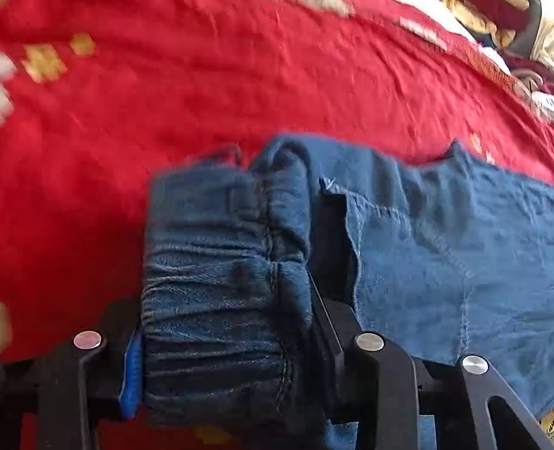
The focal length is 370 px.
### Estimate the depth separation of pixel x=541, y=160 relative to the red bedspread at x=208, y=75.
The range offset of pixel x=541, y=160 beyond the red bedspread at x=208, y=75 is 0.189 m.

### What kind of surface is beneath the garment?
A patterned fabric cover

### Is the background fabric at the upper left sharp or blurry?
Blurry

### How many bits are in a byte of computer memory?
Eight

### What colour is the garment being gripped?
Denim blue

